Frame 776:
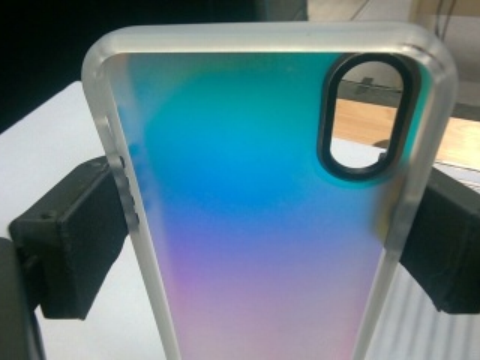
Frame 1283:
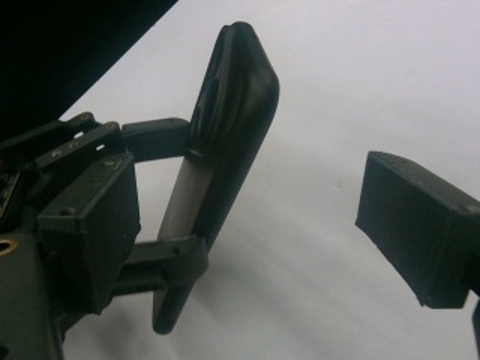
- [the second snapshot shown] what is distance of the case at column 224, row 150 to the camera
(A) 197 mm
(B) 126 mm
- B
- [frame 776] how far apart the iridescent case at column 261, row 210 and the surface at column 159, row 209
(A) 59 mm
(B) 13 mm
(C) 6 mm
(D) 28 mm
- D
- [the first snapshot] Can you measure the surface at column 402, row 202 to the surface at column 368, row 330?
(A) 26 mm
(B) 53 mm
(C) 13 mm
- B
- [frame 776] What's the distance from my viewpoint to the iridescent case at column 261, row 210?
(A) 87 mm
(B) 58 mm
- A
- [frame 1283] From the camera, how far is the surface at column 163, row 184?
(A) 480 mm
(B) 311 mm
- B
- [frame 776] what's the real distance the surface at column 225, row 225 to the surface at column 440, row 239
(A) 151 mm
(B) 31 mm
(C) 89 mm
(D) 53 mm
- D
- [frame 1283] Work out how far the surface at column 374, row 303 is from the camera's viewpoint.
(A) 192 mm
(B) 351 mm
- A
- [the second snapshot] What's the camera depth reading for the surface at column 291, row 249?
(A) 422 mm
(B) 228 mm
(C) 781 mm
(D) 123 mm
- B
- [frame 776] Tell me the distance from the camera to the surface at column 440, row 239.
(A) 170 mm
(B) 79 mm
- B
